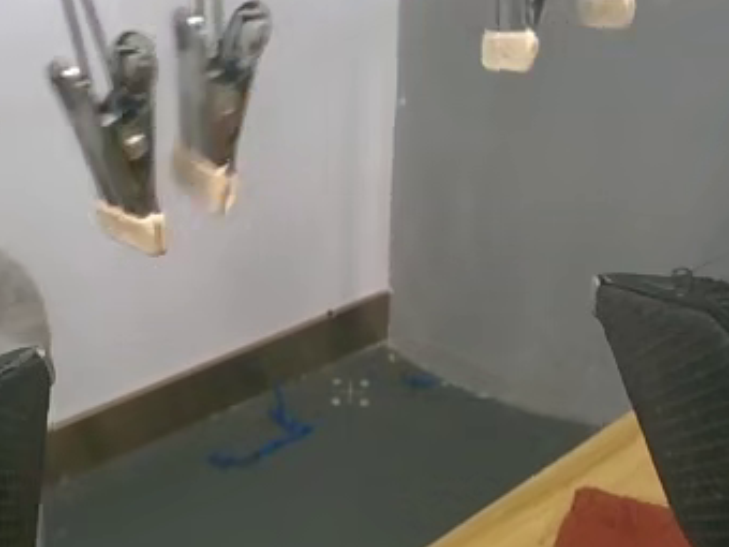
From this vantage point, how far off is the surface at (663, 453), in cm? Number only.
9.4

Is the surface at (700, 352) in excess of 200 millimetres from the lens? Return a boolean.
False

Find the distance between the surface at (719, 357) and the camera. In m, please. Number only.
0.083

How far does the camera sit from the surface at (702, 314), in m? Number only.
0.087

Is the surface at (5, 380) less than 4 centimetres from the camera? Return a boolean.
False

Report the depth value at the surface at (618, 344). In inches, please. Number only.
4.1

